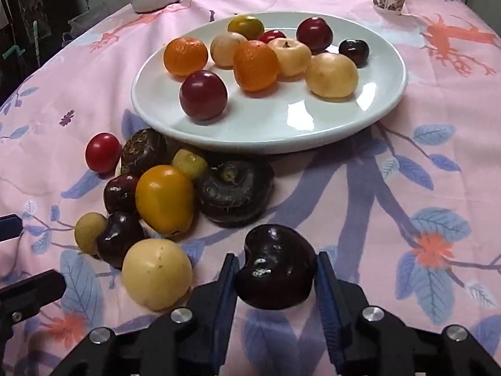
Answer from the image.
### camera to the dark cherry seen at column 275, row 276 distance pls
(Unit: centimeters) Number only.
10.6

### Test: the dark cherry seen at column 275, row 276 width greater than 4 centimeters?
No

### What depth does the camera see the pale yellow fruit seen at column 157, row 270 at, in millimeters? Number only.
124

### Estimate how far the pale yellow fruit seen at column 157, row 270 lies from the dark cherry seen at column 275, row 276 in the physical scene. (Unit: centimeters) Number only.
6.0

